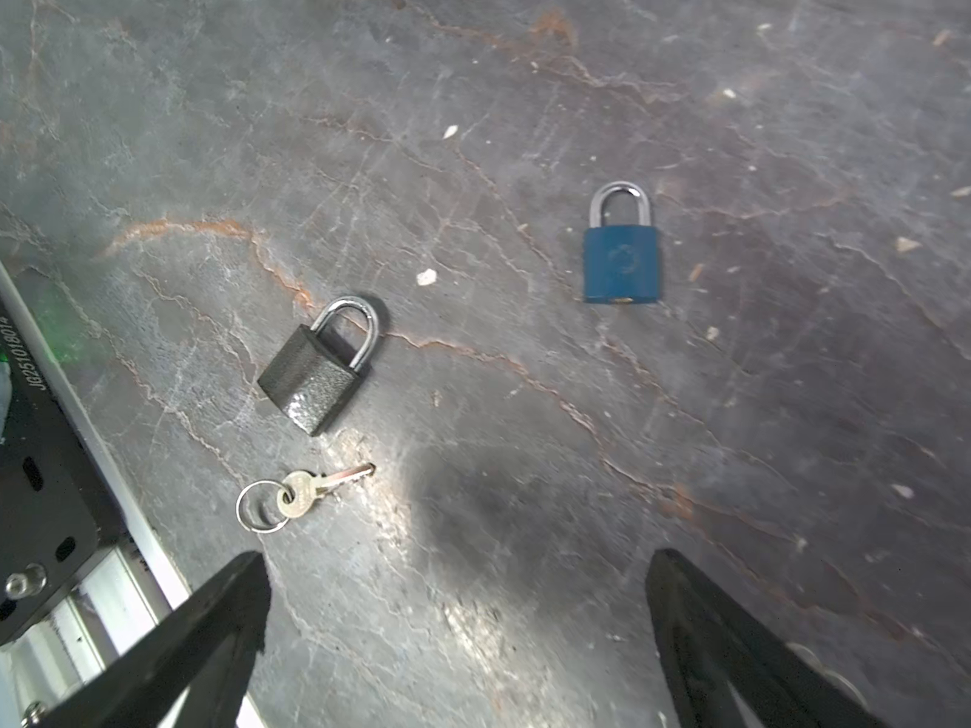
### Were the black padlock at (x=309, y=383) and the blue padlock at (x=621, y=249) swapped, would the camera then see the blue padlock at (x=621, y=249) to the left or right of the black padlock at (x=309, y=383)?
left

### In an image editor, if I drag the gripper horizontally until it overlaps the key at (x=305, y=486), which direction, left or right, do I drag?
left

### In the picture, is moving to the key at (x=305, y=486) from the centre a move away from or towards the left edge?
towards

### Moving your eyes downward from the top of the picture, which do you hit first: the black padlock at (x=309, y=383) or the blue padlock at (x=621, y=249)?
the blue padlock

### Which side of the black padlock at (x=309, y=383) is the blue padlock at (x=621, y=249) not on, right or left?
left

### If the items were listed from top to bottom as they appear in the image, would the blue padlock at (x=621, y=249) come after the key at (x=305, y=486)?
no

